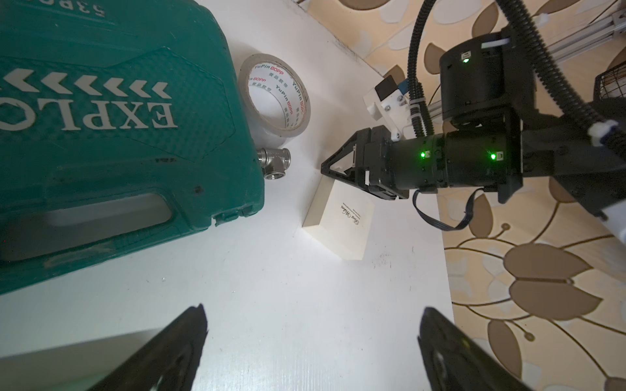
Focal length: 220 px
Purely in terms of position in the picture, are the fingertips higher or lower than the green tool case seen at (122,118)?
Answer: lower
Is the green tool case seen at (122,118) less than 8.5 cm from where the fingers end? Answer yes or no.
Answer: no
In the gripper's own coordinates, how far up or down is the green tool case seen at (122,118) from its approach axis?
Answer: up: 6.4 cm
